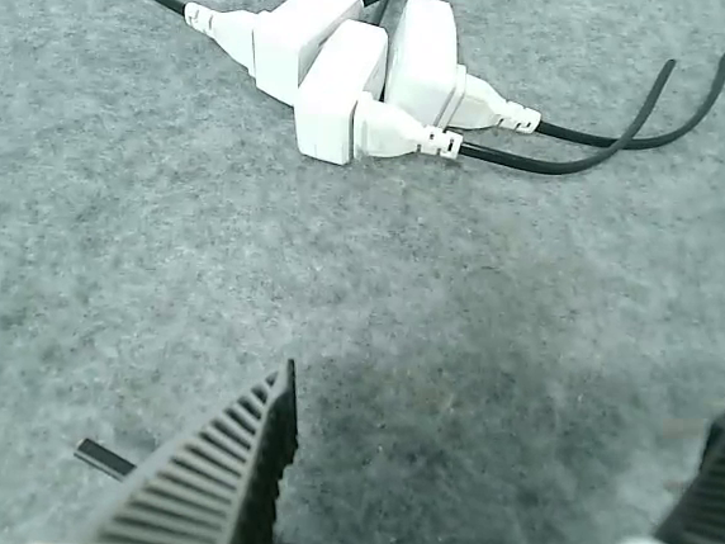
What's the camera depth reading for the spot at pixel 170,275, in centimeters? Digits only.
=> 15.3
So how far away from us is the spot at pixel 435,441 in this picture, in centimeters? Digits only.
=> 14.9
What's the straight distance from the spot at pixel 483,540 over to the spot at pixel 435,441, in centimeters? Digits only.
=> 2.6
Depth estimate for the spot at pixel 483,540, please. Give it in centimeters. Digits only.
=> 14.4
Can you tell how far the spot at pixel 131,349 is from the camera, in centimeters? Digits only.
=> 14.6
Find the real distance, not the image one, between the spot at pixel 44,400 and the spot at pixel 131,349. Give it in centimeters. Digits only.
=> 2.3
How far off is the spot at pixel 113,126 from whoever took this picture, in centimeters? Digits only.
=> 16.6
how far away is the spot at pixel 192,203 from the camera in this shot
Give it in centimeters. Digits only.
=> 16.1
